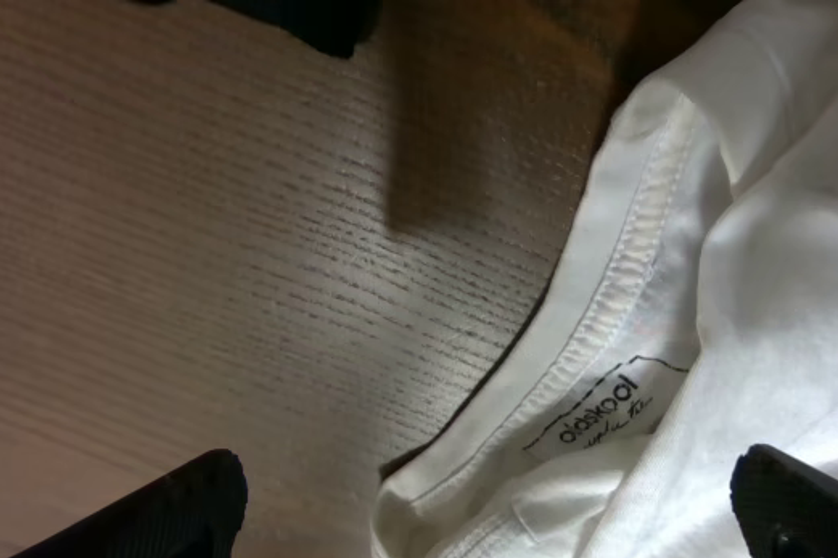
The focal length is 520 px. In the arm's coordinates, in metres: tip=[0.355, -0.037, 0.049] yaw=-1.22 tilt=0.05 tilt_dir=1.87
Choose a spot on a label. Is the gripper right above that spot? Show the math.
Label: pixel (616, 410)
Going straight down, the gripper lands at: (496, 316)
Error right in the image ~ 0.035 m
Error up in the image ~ -0.027 m
Image right, in the arm's axes = (cos(yaw), sin(yaw)) = (cos(-1.22), sin(-1.22)) = (0.344, -0.939)
Image up, in the arm's axes = (-sin(yaw), cos(yaw)) = (0.939, 0.344)
Move = error right * image right + error up * image up = 0.035 * (0.344, -0.939) + (-0.027) * (0.939, 0.344) = (-0.013, -0.042) m
New position = tip + move = (0.355, -0.037) + (-0.013, -0.042) = (0.342, -0.079) m
Length of the move = sqrt((-0.013)**2 + (-0.042)**2) = 0.044 m
Lined up (within 0.02 m)? 0.044 >= 0.02, so no
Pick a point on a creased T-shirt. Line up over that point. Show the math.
Creased T-shirt: pixel (769, 314)
Going straight down, the gripper lands at: (496, 316)
Error right in the image ~ 0.059 m
Error up in the image ~ 0.019 m
Image right, in the arm's axes = (cos(yaw), sin(yaw)) = (cos(-1.22), sin(-1.22)) = (0.344, -0.939)
Image up, in the arm's axes = (-sin(yaw), cos(yaw)) = (0.939, 0.344)
Move = error right * image right + error up * image up = 0.059 * (0.344, -0.939) + 0.019 * (0.939, 0.344) = (0.038, -0.049) m
New position = tip + move = (0.355, -0.037) + (0.038, -0.049) = (0.393, -0.086) m
Length of the move = sqrt(0.038**2 + (-0.049)**2) = 0.062 m
Lined up before moving (within 0.02 m)? 0.062 >= 0.02, so no
